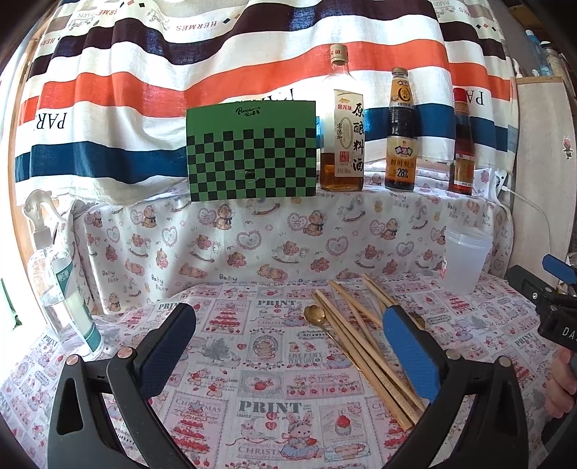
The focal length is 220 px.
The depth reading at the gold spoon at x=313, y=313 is 26.6 centimetres.
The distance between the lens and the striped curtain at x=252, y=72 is 31.4 centimetres.
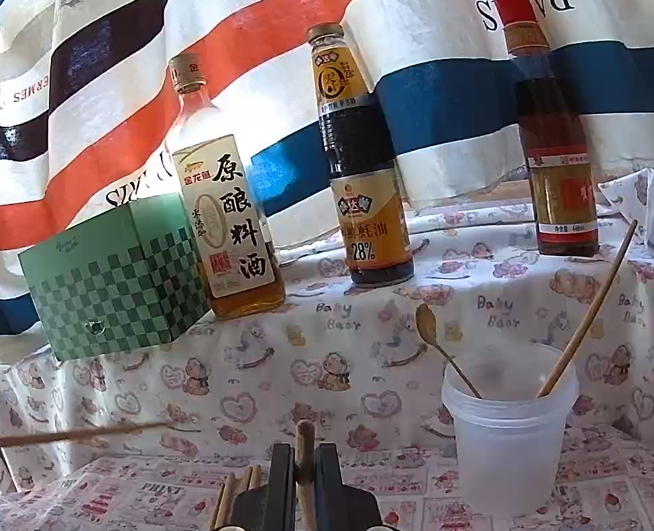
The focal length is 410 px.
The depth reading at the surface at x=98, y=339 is 36.3 centimetres.
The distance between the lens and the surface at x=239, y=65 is 36.5 centimetres.
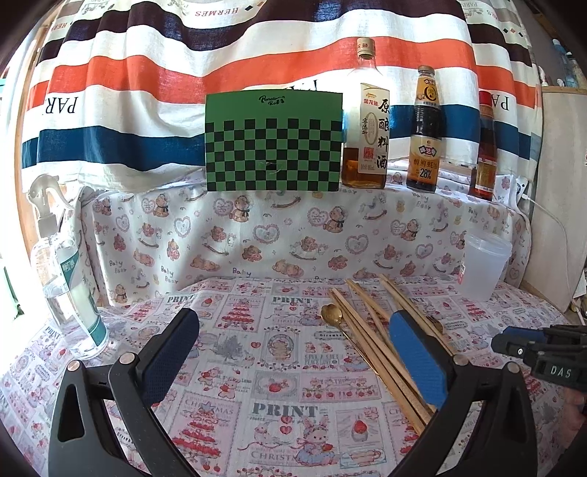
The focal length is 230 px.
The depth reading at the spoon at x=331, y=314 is 26.5 centimetres.
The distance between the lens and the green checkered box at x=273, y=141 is 25.5 centimetres.
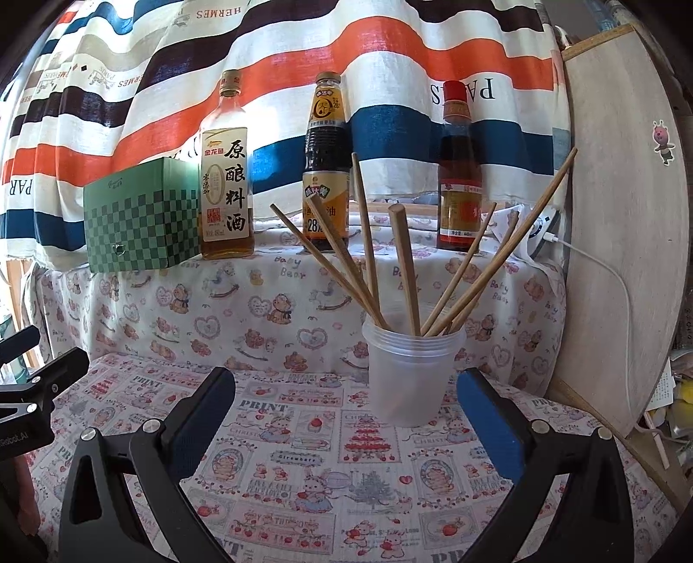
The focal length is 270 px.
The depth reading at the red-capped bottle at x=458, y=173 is 30.5 centimetres.
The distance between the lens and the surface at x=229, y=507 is 13.4 centimetres.
